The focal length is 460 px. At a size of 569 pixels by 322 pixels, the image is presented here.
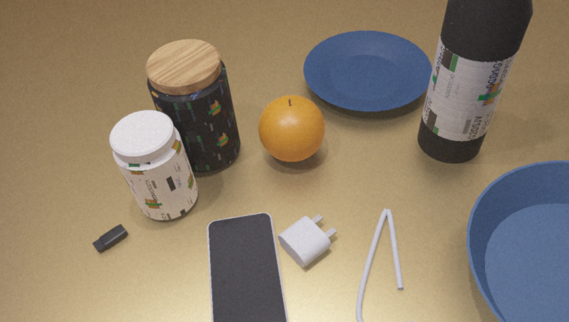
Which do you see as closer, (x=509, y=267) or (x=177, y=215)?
(x=509, y=267)

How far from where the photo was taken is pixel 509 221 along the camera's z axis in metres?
0.491

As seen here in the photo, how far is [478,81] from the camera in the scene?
0.455m

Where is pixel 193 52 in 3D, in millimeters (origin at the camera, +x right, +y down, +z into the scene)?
(-97, -115, 491)

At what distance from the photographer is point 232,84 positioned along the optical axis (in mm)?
672

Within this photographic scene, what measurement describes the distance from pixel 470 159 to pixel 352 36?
0.267 meters

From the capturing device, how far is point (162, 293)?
46.7cm

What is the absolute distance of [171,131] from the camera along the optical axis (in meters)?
0.456

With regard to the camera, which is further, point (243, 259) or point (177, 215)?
point (177, 215)

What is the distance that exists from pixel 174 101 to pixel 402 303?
30.2cm

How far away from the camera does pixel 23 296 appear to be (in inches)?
18.71

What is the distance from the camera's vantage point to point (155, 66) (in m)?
0.480

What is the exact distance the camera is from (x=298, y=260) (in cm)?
47.0

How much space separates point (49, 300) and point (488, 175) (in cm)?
49.7

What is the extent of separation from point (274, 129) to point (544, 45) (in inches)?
17.67

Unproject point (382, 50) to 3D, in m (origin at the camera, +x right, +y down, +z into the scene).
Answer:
(0.145, -0.164, 0.687)

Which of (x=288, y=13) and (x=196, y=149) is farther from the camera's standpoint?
(x=288, y=13)
